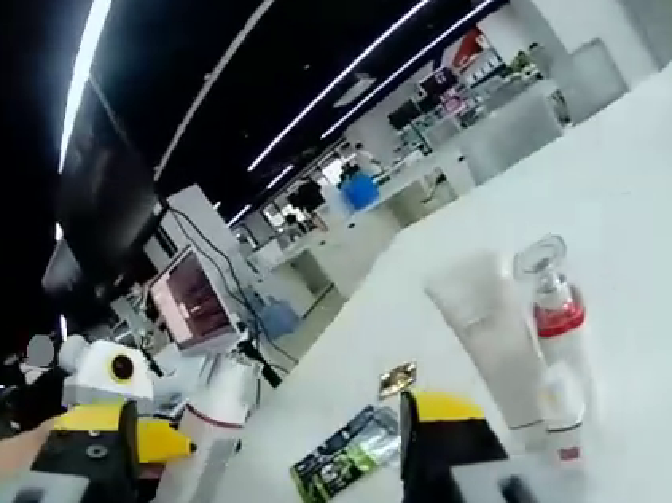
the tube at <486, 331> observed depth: 21 cm
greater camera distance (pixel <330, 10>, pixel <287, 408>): pixel <330, 10>
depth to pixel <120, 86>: 209 cm
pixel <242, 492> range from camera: 38 cm
